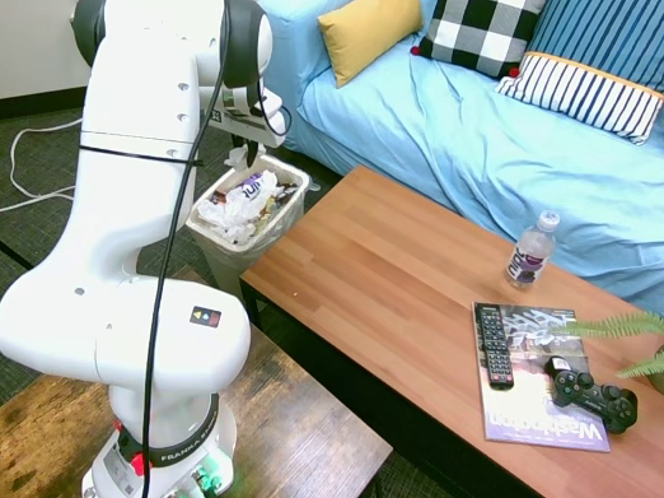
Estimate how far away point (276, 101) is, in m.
1.069
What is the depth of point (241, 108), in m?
0.957
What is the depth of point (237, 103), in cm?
94.0
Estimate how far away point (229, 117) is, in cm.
112.2
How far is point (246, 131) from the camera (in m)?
1.119
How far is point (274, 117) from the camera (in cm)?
106.7
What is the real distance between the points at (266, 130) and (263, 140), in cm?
3.1
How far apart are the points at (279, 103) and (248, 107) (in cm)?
12.8
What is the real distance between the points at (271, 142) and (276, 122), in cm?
5.0
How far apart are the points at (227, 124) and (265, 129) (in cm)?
10.6
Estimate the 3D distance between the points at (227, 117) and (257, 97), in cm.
19.9
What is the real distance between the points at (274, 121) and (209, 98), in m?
0.176
